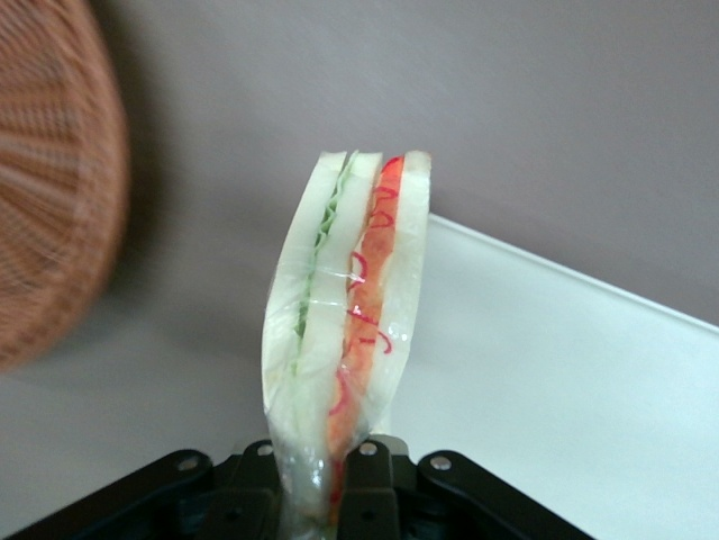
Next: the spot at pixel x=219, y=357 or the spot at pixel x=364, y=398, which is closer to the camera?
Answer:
spot at pixel x=364, y=398
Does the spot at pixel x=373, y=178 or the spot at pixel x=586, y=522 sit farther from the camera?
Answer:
spot at pixel x=586, y=522
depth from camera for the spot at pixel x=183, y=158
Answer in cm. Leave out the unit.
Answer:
26.6
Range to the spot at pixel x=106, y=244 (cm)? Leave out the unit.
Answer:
22.4
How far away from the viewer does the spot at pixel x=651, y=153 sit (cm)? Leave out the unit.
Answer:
25.3
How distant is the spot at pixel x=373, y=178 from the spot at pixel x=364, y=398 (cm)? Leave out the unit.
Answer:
8.9
